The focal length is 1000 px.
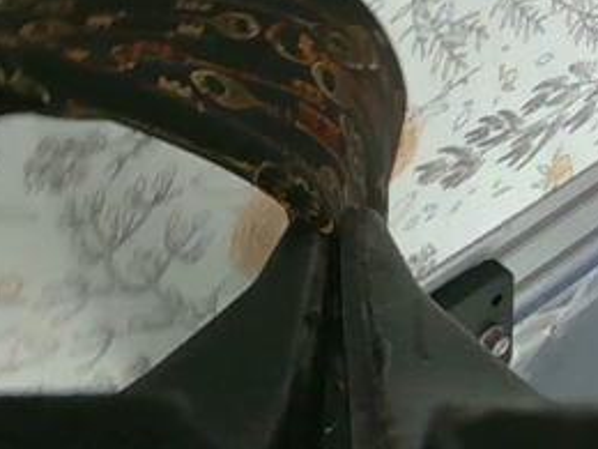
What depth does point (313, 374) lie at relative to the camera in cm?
9.1

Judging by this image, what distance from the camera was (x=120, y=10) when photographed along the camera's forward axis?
0.498ft

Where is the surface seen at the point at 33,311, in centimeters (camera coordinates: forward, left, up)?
(28.0, 7.2, -2.3)

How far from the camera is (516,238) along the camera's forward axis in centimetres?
40.9

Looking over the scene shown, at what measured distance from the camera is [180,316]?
31.6 cm

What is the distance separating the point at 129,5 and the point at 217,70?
21mm

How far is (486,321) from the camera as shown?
0.412 meters

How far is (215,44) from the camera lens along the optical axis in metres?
0.147

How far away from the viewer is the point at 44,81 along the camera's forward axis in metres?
0.137

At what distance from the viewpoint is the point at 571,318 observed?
0.471m

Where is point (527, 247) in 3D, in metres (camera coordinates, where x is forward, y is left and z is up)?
(0.417, -0.096, -0.009)

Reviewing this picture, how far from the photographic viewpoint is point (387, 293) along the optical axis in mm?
107

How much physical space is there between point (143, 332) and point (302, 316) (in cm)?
21.6

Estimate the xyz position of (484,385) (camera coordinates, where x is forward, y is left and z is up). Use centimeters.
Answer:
(8.4, -1.5, -1.3)

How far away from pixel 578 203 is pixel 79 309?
0.227m
